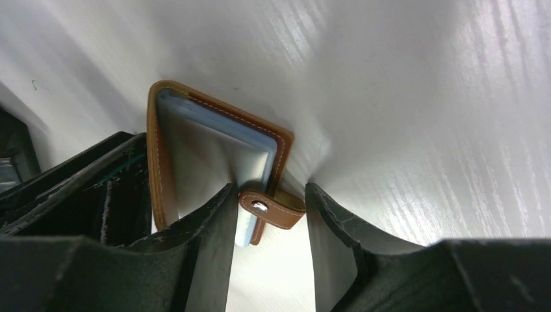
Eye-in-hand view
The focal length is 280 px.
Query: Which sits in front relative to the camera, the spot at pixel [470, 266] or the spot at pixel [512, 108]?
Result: The spot at pixel [470, 266].
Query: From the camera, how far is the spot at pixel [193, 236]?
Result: It's 7.9 centimeters away.
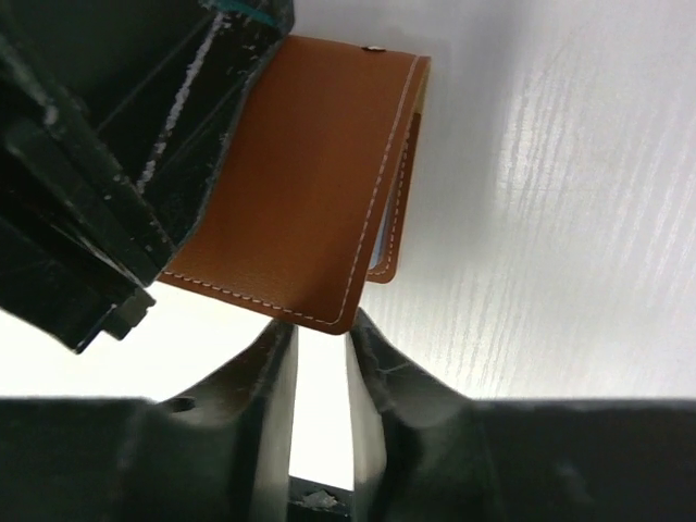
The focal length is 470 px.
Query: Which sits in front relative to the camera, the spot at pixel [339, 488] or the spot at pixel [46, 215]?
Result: The spot at pixel [46, 215].
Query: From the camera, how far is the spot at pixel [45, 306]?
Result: It's 7.1 centimeters away.
